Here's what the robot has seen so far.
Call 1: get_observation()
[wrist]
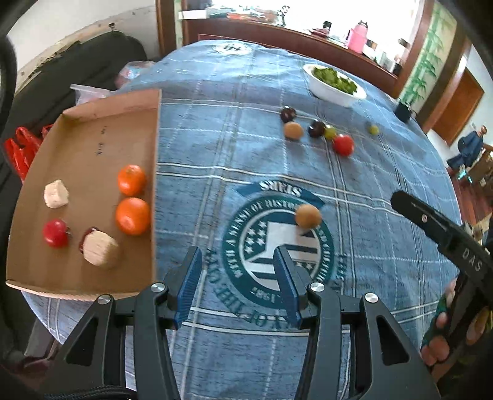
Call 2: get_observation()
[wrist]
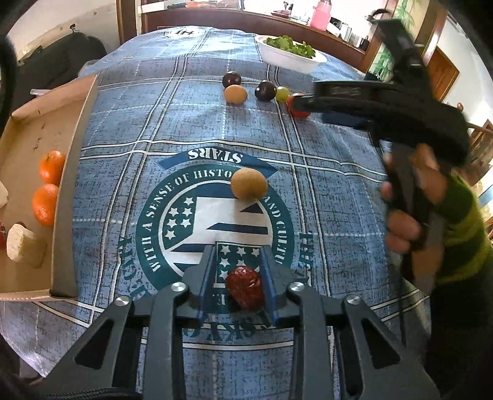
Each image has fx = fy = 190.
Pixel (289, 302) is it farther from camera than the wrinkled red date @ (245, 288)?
no
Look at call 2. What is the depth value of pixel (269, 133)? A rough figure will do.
8 inches
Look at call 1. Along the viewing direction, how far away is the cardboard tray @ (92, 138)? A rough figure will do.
9 inches
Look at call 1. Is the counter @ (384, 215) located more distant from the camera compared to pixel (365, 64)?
no
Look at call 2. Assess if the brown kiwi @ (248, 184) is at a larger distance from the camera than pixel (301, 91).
no
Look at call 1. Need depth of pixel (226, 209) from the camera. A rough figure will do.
8 inches
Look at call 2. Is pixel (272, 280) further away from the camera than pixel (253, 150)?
no
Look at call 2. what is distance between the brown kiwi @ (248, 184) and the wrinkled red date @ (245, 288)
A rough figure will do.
3 inches
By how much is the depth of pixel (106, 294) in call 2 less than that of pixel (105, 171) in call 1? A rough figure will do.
4 inches
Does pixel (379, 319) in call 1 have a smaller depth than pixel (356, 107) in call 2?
yes
